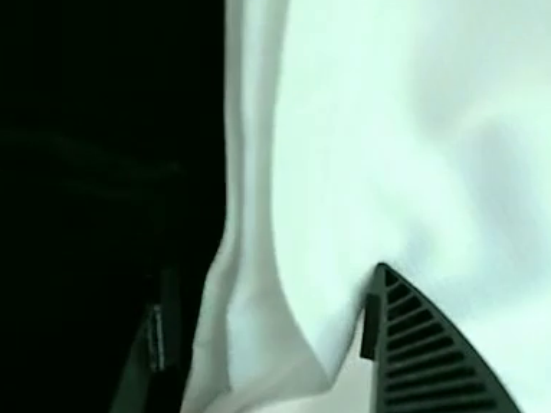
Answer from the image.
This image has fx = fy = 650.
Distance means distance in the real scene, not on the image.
Input: Pixel 0,74 to pixel 514,301, how far? No need to be exact. Reply in plain English.
Output: About 121 mm apart.
Input: Pixel 412,315 to pixel 148,315, how far? No need to be exact. Reply in plain English.
Output: About 48 mm apart.
Input: Pixel 78,264 to pixel 392,347, how far? No need to be exact. Reply in plain English.
Output: About 71 mm apart.
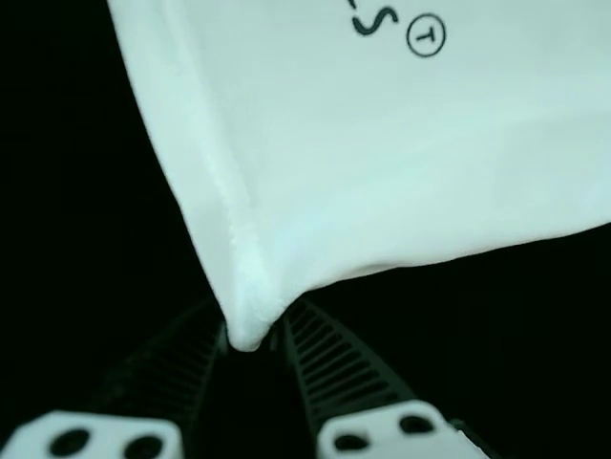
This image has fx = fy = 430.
Input: Pixel 414,440 to pixel 276,120, how far? No need to be exact. Reply in plain English.
Output: About 97 mm apart.
Input: Pixel 511,86 to pixel 214,234, how far? No need to be exact. Reply in plain English.
Output: About 108 mm apart.
Input: Pixel 512,273 to pixel 42,117, how far? No need to be exact. Reply in plain English.
Output: About 169 mm apart.
